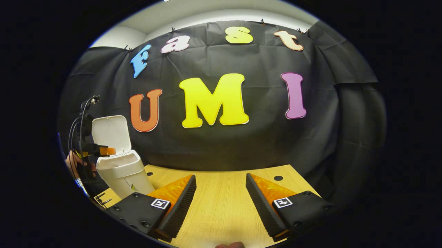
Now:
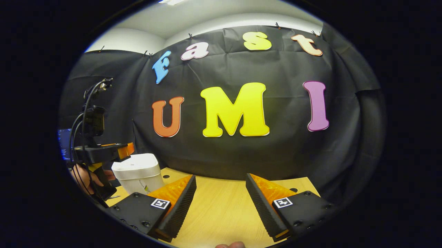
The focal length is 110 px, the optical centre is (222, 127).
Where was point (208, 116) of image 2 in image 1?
[187, 107]
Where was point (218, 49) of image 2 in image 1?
[199, 42]
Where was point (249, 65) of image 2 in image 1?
[228, 57]
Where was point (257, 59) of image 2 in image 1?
[237, 51]
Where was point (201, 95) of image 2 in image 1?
[180, 86]
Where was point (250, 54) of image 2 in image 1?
[231, 47]
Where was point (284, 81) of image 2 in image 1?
[262, 72]
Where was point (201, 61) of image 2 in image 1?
[181, 54]
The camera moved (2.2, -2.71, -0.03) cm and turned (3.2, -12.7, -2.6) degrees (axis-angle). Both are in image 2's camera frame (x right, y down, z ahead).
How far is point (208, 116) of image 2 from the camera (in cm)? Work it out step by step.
Match in image 1: (187, 107)
Lens distortion: small
Corrected for the turn = (187, 107) rotated by (-3.2, 12.7, 2.6) degrees = (213, 113)
Disparity in x = 213 − 208 = 5 px, too small to triangulate
Depth ≈ 60.8 cm
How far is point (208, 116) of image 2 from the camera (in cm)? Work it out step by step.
Match in image 1: (187, 107)
Lens distortion: small
Corrected for the turn = (187, 107) rotated by (-3.2, 12.7, 2.6) degrees = (213, 113)
Disparity in x = 213 − 208 = 5 px, too small to triangulate
Depth ≈ 60.7 cm
